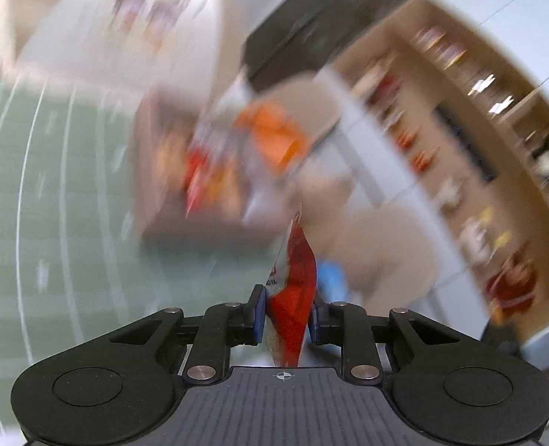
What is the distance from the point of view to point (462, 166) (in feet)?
3.790

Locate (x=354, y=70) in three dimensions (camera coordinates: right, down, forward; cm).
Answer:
(45.9, -88.7, 139.5)

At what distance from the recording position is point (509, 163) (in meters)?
0.968

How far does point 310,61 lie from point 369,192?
2.981 feet

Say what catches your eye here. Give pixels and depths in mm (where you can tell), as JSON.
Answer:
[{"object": "green tablecloth", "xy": [59, 240], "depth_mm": 203}, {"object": "red snack pouch", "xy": [293, 295]}]

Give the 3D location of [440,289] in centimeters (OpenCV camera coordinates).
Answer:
(69.1, 27.8, 98.3)

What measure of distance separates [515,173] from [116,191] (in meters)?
1.534

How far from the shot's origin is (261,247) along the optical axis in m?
0.410

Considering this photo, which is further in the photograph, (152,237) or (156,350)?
(152,237)

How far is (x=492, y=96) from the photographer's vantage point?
3.225 feet

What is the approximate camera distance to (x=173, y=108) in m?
0.361

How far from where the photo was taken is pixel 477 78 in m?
1.028

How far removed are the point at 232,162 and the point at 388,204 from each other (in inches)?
29.68

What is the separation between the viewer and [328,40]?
1.399 meters

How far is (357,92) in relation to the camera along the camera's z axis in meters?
1.346

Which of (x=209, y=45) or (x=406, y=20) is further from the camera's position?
(x=406, y=20)

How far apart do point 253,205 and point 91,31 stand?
1.291ft

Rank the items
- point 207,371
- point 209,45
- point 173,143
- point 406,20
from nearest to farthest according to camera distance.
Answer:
1. point 207,371
2. point 173,143
3. point 209,45
4. point 406,20
